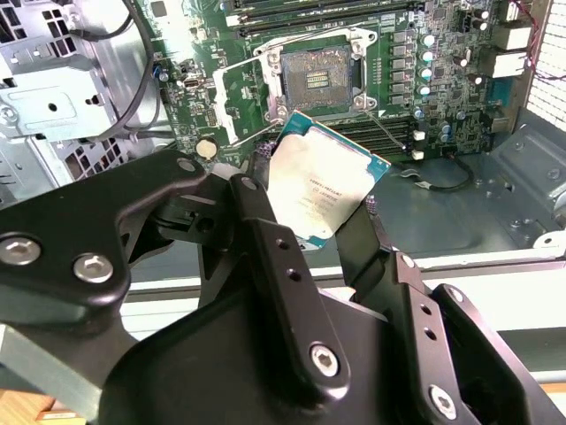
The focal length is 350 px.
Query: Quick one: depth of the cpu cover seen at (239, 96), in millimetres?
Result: about 318 mm
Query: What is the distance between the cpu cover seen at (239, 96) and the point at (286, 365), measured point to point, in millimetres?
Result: about 291 mm
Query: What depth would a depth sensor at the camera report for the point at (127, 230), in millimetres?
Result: about 84 mm
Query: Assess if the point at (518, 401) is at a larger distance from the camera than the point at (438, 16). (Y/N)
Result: N
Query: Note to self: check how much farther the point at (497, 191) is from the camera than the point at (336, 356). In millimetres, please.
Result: about 212 mm
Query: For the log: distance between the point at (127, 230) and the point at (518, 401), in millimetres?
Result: about 101 mm
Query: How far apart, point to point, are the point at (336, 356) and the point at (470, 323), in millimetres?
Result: about 58 mm
